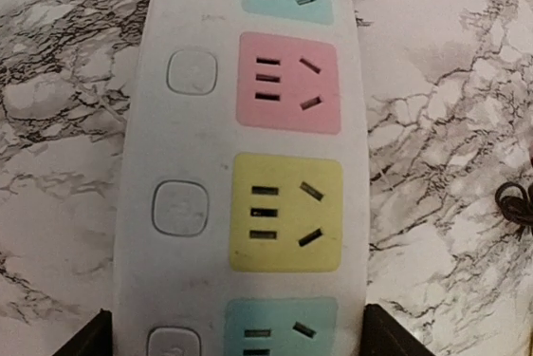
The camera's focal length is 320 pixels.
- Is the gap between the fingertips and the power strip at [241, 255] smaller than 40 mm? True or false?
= True.
